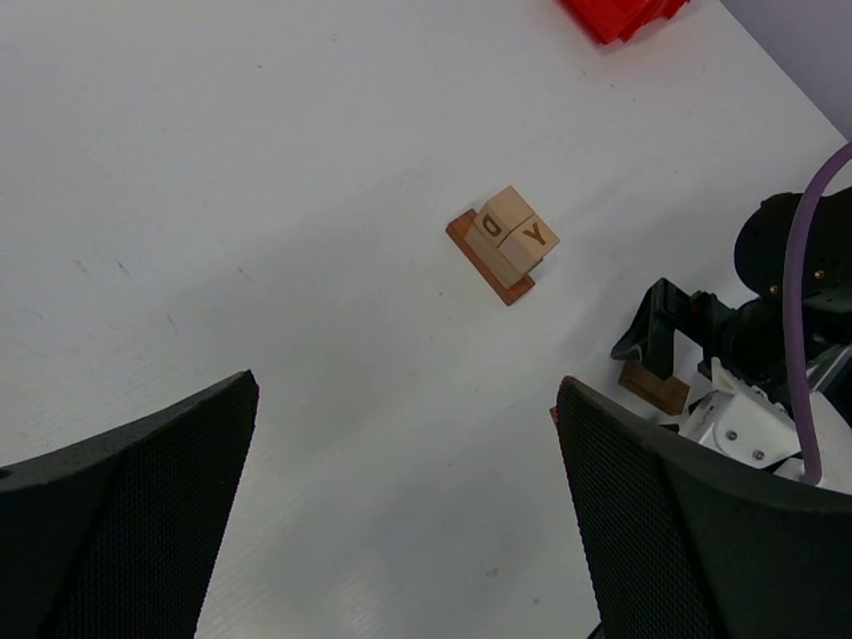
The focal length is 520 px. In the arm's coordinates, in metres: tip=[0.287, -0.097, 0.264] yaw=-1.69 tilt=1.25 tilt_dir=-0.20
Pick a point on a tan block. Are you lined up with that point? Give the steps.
Tan block: pixel (507, 209)
Spot straight below the gripper: (337, 466)
Gap right in the picture ≈ 0.111 m
Gap up in the picture ≈ 0.190 m
Picture right, in the arm's axes = (cos(yaw), sin(yaw)) = (cos(-1.69), sin(-1.69)) = (-0.119, -0.993)
Picture up, in the arm's axes = (-sin(yaw), cos(yaw)) = (0.993, -0.119)
Move = gap right · picture right + gap up · picture up = 0.111 · (-0.119, -0.993) + 0.190 · (0.993, -0.119) = (0.175, -0.133) m
Target = tip + move = (0.287, -0.097) + (0.175, -0.133) = (0.462, -0.230) m
Distance to move = √(0.175² + (-0.133)²) = 0.220 m
Lined up (within 0.02 m)? 0.220 ≥ 0.02, so no
